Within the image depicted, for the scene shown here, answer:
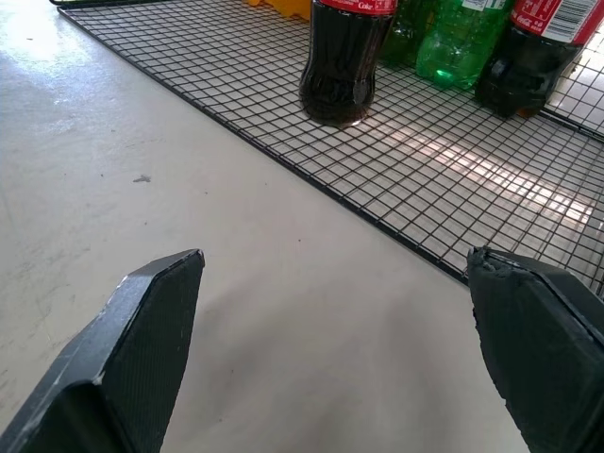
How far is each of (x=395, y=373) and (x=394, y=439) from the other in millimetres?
22

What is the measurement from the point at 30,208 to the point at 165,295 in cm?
12.6

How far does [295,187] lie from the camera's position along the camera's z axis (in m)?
0.205

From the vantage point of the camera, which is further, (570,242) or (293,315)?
(570,242)

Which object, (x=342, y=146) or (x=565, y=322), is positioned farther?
(x=342, y=146)

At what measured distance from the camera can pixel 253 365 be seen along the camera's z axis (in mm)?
124

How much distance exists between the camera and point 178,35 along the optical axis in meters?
0.337

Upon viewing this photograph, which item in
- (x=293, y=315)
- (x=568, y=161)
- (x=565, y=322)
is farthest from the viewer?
(x=568, y=161)

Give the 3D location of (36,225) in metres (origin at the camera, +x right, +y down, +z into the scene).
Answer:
(-0.112, 0.000, 0.155)

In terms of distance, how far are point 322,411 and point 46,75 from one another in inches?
11.09

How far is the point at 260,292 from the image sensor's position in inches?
5.83

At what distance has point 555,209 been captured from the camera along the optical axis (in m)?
0.229

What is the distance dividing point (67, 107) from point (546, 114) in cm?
39.1

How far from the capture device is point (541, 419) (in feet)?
0.227

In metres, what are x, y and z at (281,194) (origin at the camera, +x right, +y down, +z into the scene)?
(-0.009, -0.016, 0.197)

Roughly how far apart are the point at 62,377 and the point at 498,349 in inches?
3.35

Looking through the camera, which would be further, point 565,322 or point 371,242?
point 371,242

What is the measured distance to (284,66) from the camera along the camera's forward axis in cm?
31.6

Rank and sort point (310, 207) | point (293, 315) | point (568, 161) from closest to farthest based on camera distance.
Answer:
point (293, 315) < point (310, 207) < point (568, 161)

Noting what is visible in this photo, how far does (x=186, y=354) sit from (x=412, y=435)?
0.244 feet

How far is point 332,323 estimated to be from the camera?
14.2 cm

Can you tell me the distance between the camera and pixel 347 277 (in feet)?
0.529

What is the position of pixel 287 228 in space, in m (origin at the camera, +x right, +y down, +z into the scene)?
(-0.006, 0.002, 0.178)
